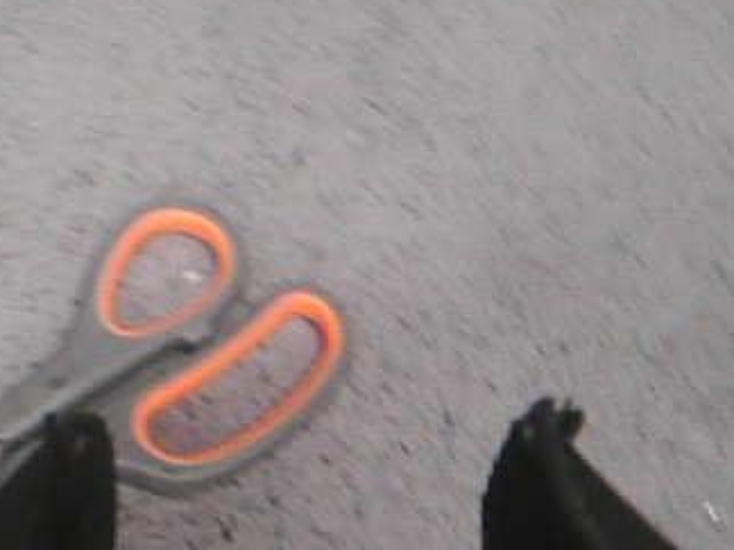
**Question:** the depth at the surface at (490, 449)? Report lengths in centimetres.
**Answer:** Approximately 32.3 centimetres

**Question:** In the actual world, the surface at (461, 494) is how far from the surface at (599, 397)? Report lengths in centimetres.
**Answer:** Approximately 5.5 centimetres

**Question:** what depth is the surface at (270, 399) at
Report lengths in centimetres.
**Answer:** Approximately 31.2 centimetres

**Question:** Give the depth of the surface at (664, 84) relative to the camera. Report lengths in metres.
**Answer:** Approximately 0.403 metres

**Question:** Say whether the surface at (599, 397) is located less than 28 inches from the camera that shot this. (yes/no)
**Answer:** Yes

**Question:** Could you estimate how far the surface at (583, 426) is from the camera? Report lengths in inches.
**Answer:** Approximately 13.1 inches

